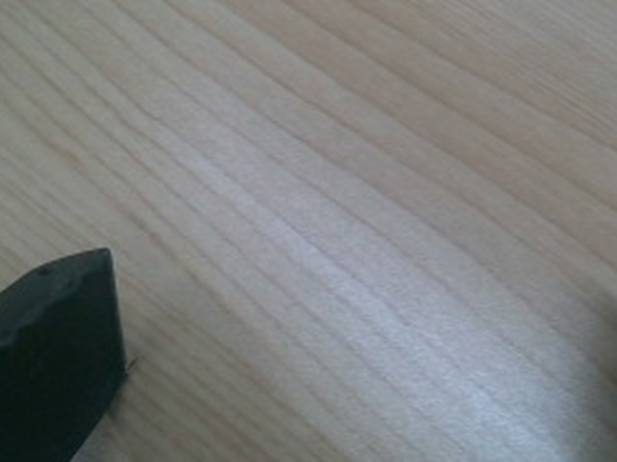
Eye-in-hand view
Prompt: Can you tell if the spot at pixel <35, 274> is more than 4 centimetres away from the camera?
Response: yes

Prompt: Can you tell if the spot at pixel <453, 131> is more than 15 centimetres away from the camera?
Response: no

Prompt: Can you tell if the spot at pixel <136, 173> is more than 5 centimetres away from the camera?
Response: yes

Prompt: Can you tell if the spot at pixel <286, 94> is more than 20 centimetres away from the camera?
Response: no

